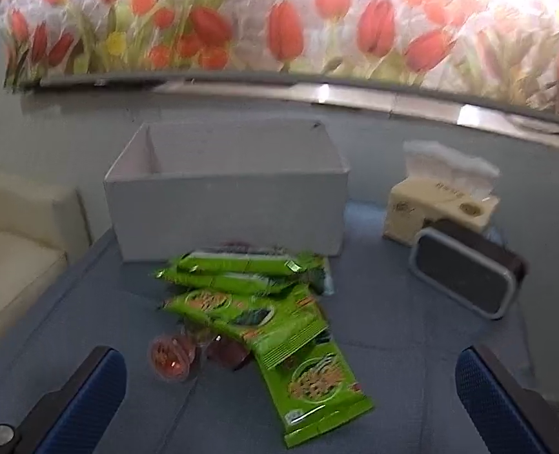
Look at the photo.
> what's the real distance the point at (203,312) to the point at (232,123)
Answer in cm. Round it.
36 cm
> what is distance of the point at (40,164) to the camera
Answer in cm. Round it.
96 cm
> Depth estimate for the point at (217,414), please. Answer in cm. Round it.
32 cm
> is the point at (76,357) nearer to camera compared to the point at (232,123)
Yes
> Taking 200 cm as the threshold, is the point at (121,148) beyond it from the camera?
No
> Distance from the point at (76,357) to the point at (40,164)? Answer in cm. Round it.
82 cm
